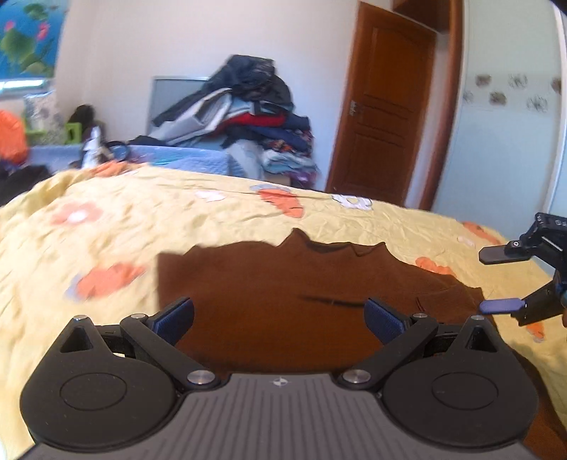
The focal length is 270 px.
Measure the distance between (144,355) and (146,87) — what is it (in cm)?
269.4

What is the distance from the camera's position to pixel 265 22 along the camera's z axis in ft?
5.916

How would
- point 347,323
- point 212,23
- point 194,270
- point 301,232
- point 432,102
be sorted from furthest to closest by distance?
point 432,102 > point 212,23 > point 301,232 > point 194,270 > point 347,323

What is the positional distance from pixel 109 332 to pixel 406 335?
0.107 meters

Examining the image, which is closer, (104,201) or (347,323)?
(347,323)

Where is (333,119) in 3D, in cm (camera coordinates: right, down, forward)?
(50.2, -107.7, 225.1)

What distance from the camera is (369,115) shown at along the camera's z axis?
2215mm

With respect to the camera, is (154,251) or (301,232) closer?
(154,251)

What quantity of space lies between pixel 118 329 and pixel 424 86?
2.969 m

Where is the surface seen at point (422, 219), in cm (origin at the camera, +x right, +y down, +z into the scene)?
(35.8, -4.1, 59.7)

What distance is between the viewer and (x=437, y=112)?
2.058m

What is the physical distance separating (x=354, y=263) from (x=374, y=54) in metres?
2.491

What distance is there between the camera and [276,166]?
1.958 meters

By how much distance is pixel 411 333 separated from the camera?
0.259ft

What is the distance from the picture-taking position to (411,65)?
1.985 m

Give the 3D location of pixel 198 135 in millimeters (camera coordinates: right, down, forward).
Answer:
(-535, -672, 1627)

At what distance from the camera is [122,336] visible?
0.080m

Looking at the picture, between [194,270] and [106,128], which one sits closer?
[194,270]

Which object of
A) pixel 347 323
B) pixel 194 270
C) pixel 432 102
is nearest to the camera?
pixel 347 323

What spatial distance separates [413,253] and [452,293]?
0.435ft

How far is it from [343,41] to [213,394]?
2.688 metres

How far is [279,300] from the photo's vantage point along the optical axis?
24.4 centimetres

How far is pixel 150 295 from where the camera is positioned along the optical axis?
228 millimetres
